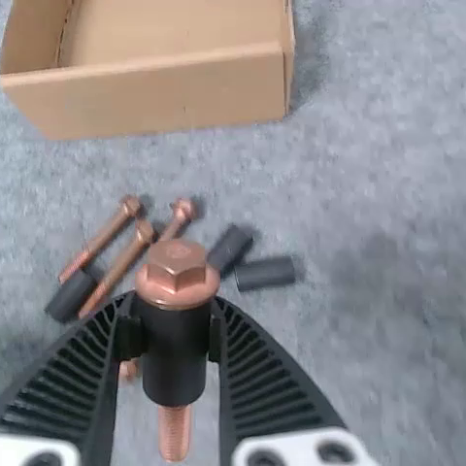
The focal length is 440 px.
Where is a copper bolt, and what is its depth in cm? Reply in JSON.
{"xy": [129, 208], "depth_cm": 29.0}
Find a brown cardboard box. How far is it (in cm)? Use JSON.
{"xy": [93, 68], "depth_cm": 26.9}
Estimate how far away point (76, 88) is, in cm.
28.2
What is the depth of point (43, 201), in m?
0.324
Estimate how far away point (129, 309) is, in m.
0.115
